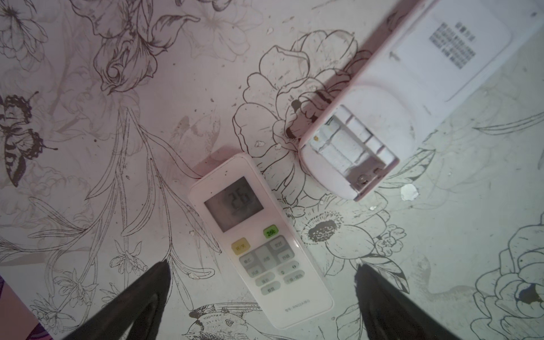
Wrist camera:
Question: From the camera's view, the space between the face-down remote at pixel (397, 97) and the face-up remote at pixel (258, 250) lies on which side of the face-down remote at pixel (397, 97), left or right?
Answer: left

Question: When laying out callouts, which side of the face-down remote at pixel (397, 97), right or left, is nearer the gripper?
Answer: left

